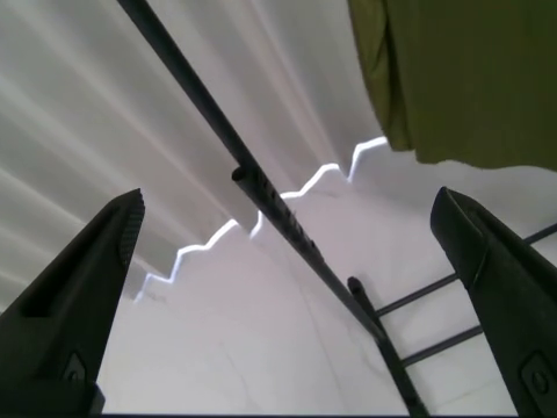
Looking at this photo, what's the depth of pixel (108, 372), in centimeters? approximately 134.7 cm
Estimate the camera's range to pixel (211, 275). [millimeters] approximately 1408 mm
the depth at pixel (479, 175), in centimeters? approximately 115.5 cm
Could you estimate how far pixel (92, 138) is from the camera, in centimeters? approximately 103.8 cm
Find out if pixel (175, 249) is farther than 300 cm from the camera no
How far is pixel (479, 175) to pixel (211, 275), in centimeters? approximately 96.0 cm
